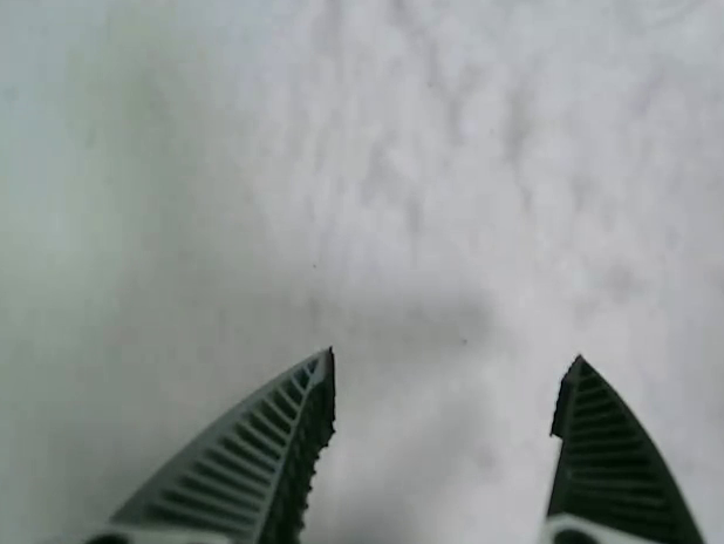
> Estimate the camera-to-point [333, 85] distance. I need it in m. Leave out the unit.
0.145
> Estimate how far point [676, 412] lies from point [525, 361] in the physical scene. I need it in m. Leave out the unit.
0.038
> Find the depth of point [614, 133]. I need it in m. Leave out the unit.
0.134
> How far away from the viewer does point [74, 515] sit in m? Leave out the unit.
0.155
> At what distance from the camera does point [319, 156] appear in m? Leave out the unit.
0.145
